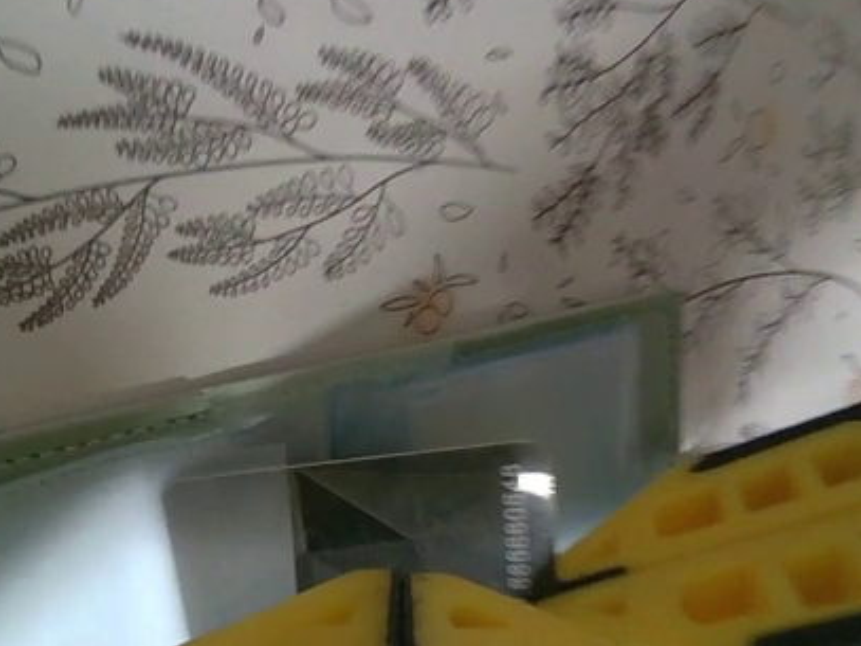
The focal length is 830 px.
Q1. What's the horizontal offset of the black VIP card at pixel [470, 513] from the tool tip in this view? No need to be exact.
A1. Right 1 centimeter.

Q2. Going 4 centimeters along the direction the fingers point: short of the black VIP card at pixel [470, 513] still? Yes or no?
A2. No.

